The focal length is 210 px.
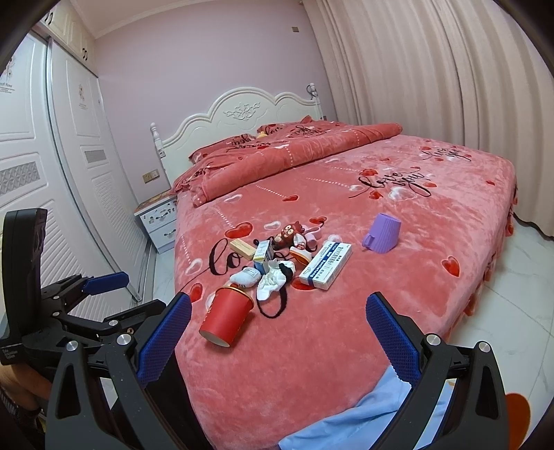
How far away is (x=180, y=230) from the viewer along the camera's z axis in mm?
818

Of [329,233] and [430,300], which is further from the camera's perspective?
[329,233]

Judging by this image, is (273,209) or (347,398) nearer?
(347,398)

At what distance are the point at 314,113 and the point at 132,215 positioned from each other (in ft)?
7.45

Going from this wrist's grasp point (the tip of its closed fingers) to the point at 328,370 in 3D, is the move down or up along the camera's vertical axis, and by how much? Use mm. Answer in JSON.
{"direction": "down", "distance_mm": 143}

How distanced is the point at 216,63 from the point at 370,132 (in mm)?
1669

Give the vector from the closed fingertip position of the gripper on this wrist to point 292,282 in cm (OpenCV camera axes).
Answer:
(3.0, 5.1, 26.2)

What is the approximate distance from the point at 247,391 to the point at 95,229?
3.899ft

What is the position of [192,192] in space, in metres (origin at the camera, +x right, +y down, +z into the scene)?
(-0.476, -0.241, 1.140)

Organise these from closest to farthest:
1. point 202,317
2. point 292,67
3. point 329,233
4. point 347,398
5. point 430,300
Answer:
point 347,398 → point 430,300 → point 202,317 → point 329,233 → point 292,67

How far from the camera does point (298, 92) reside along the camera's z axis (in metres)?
2.07

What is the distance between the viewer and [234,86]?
178.4 cm

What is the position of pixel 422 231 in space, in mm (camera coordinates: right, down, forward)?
(337, -9, 409)

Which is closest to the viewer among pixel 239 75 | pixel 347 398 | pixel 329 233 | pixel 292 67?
pixel 347 398

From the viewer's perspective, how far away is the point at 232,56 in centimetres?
162.1

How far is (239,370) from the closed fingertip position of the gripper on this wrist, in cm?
20.4

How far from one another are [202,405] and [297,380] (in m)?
0.14

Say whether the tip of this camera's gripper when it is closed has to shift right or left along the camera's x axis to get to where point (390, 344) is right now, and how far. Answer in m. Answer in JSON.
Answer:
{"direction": "right", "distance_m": 0.053}

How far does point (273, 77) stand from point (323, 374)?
2.53 m

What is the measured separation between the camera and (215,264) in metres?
0.50

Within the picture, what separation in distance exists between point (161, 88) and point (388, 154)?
204.7 cm

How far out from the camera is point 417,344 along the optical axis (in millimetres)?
64

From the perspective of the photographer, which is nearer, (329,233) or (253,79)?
(329,233)

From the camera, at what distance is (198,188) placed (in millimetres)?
1073

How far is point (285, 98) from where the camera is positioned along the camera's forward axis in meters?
2.05

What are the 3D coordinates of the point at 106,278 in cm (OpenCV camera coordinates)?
(-18.6, 4.8, 17.6)

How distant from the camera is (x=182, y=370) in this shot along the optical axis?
0.27 m
